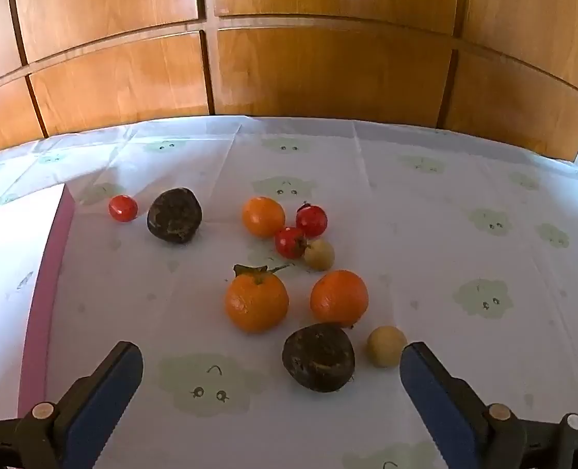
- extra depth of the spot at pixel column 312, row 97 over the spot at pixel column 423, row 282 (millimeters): 226
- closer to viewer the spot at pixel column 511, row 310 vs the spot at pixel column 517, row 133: spot at pixel column 511, row 310
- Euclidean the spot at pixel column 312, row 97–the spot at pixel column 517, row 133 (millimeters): 406
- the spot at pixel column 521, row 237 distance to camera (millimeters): 300
